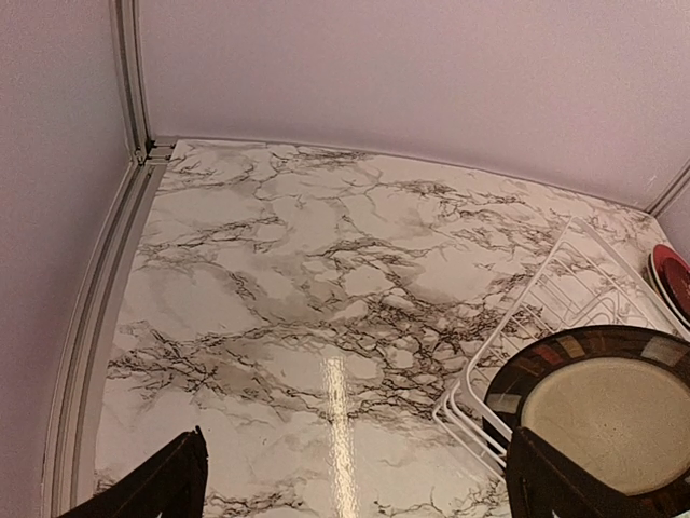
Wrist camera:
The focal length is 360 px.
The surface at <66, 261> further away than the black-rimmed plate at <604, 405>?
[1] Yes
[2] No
1

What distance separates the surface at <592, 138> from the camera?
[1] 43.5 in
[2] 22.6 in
2

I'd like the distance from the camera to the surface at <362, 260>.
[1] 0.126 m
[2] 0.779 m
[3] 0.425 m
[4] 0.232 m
3

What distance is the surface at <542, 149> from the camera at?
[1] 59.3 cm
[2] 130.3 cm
1

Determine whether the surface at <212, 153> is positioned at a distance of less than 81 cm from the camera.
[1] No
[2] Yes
2

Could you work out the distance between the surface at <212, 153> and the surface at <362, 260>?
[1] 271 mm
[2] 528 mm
1

